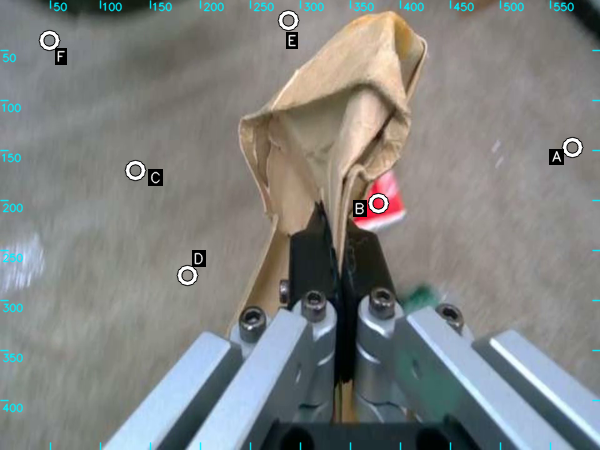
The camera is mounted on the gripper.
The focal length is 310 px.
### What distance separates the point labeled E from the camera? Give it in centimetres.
63.9 cm

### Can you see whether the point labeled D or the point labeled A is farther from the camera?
the point labeled A

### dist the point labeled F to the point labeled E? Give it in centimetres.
43.4 cm

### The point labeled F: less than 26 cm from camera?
nope

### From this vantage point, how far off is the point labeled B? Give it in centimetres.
50.0 cm

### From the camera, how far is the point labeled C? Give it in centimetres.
47.0 cm

